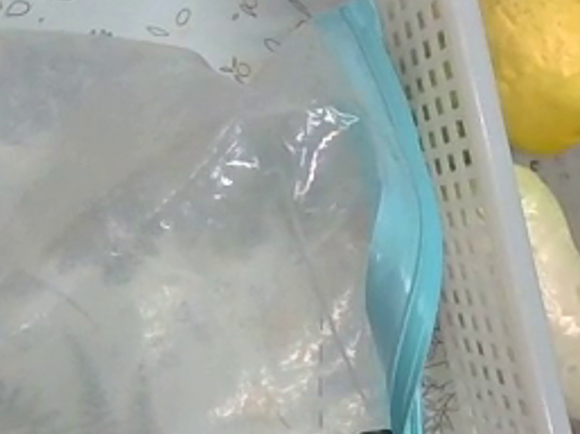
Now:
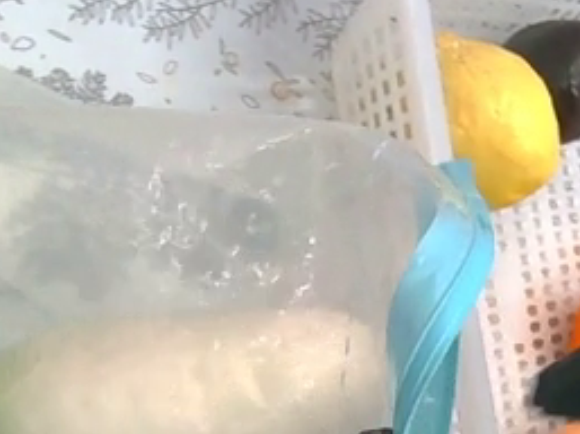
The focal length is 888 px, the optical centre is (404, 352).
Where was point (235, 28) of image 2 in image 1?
out of view
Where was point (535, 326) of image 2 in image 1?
out of view
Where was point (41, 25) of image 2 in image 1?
out of view
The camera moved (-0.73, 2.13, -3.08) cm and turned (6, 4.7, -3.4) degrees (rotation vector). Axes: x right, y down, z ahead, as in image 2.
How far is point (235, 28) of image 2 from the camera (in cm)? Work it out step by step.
In image 1: out of view, so can't triangulate
Estimated depth ≈ 39.0 cm
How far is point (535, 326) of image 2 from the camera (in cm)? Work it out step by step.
In image 1: out of view, so can't triangulate
Estimated depth ≈ 50.0 cm
